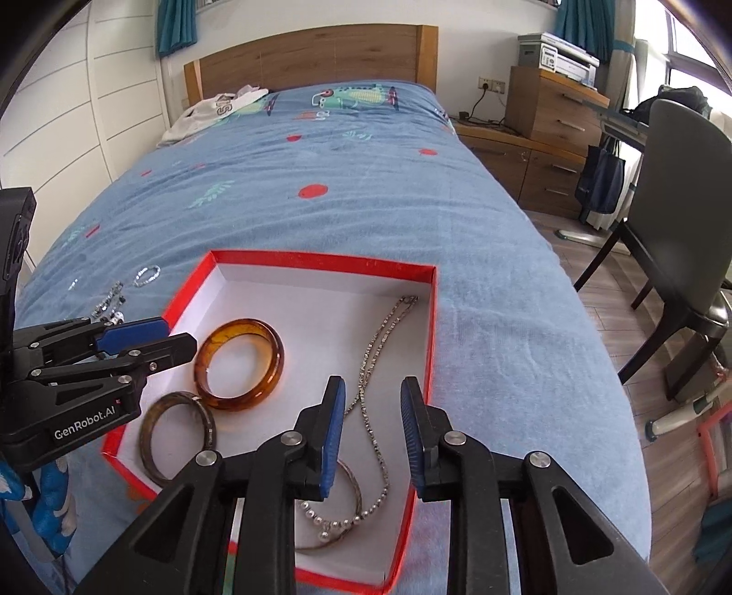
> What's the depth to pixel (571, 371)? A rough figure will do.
183 mm.
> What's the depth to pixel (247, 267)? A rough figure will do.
233 mm.
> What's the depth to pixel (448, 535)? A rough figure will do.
115 mm.
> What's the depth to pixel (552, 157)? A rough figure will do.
1110 mm.
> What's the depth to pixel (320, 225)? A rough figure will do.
307 mm.
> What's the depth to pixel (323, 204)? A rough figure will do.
344 mm.
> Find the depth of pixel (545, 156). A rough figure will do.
1117 mm.
